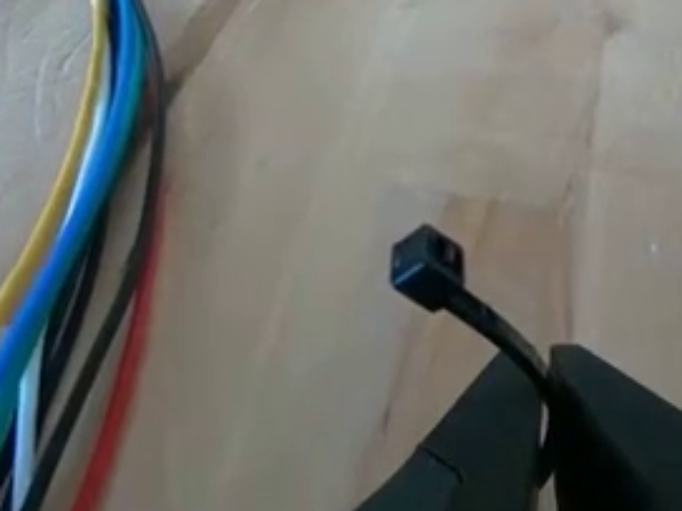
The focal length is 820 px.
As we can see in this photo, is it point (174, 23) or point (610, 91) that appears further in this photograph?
point (174, 23)

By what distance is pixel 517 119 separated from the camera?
0.172m

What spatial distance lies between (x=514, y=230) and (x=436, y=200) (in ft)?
0.054

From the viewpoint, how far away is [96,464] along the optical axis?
0.413 ft

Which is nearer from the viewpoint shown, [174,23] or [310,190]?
[310,190]

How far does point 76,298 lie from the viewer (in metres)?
0.147

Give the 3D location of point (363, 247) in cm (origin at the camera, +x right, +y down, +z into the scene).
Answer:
(0.5, -0.1, 15.0)

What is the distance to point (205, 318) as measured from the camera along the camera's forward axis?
0.466ft

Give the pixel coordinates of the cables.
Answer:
(81, 162)

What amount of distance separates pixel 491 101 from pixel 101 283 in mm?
88

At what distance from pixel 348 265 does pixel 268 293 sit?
0.015 m

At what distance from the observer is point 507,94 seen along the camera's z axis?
6.97 inches

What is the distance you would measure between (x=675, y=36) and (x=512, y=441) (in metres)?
0.150

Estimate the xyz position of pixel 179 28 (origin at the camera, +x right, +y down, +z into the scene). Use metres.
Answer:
(-0.037, -0.054, 0.199)

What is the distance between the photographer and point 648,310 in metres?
0.137

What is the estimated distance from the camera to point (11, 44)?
0.198 m

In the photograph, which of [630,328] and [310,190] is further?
[310,190]

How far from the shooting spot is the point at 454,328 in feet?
0.450
